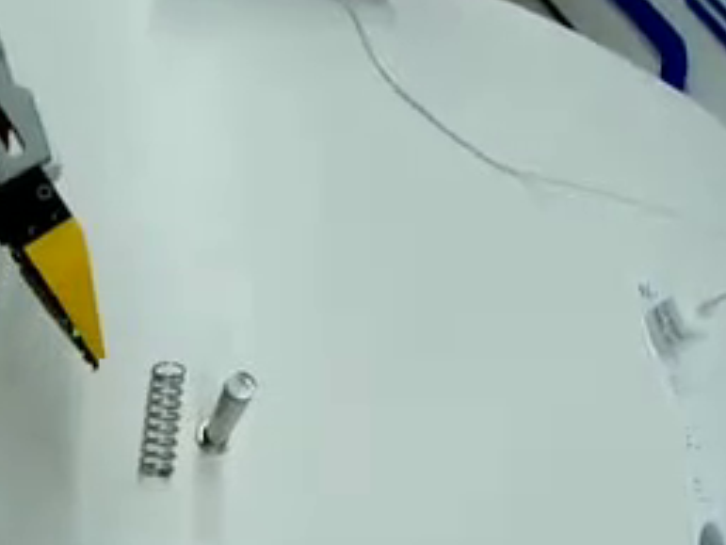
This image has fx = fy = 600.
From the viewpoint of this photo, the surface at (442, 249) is 39.1 cm away.
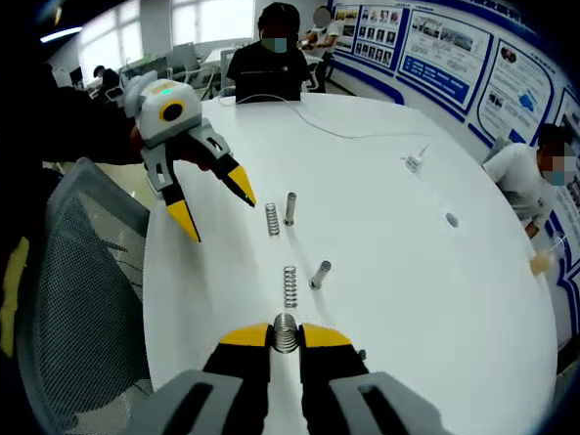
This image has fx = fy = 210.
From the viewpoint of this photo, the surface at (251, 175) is 37.8 cm away.
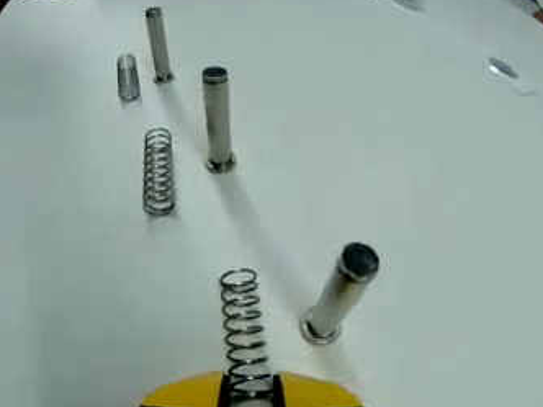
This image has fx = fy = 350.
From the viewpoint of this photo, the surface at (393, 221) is 17.0 cm away.
